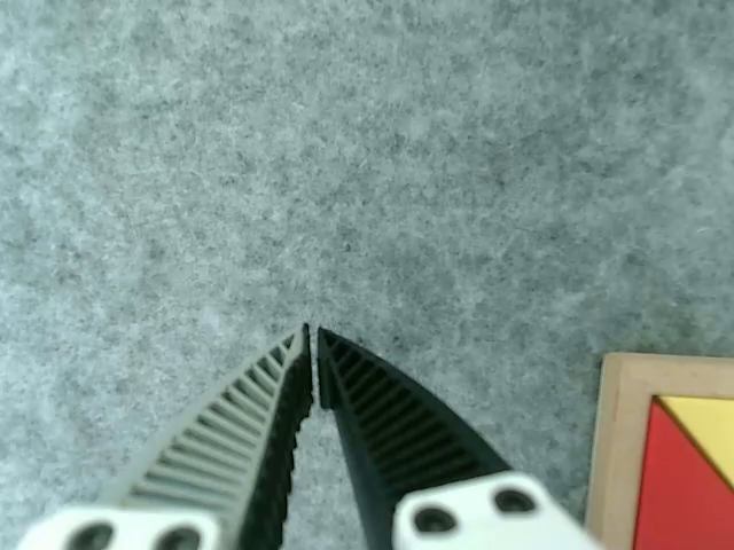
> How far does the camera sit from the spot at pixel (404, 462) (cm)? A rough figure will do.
Roughly 8 cm.
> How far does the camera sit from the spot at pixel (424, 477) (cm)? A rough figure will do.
Roughly 8 cm.
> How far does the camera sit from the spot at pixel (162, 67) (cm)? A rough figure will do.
Roughly 14 cm.
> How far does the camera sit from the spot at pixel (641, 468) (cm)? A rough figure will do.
Roughly 14 cm.
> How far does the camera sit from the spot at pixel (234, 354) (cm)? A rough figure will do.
Roughly 15 cm.
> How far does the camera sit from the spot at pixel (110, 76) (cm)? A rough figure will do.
Roughly 14 cm.
